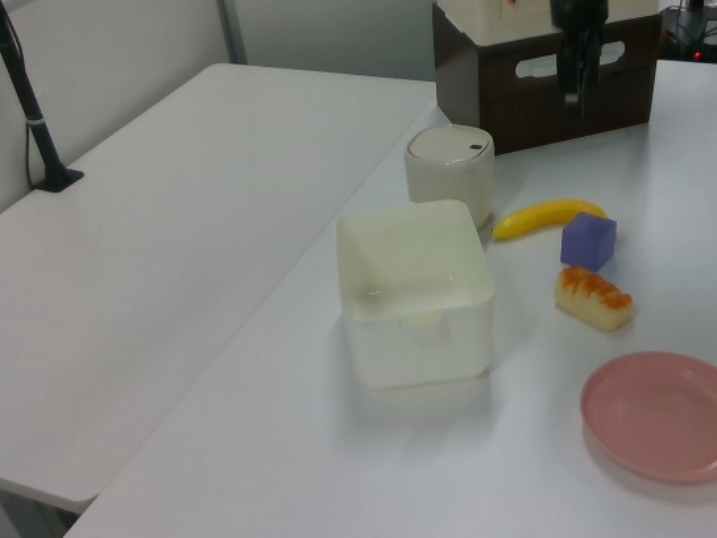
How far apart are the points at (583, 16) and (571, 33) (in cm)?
2.7
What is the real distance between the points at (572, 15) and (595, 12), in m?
0.029
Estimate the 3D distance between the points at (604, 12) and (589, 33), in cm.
4.7
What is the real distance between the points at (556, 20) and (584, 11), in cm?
4.1
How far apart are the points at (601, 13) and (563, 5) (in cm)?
5.2
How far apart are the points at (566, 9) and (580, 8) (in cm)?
1.9
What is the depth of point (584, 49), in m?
1.073
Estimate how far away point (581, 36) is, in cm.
105.9
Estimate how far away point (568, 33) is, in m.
1.054
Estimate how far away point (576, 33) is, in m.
1.049
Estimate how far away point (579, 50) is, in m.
1.060
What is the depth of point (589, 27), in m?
1.043
